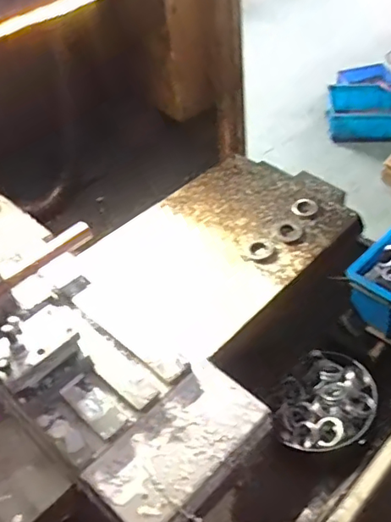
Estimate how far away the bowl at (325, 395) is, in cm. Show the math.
Opposite edges: (275, 402), (378, 402)
Actual size ≈ 17.4 cm
Apparent size = 378 − 275 = 103 px
Focal length ≈ 540 px
Depth = focal length × actual size ÷ apparent size = 540 × 17.4 ÷ 103 = 91.2 cm
